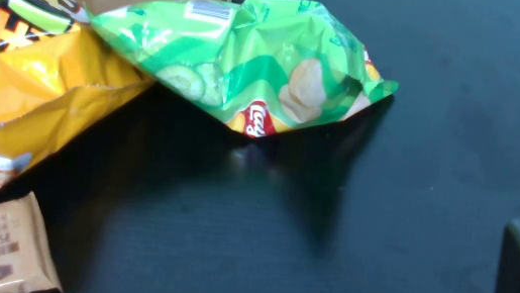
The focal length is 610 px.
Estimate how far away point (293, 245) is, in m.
0.35
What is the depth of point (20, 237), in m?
0.33
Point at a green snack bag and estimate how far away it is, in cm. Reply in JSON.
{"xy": [269, 66], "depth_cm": 38.1}
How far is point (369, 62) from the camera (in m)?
0.43
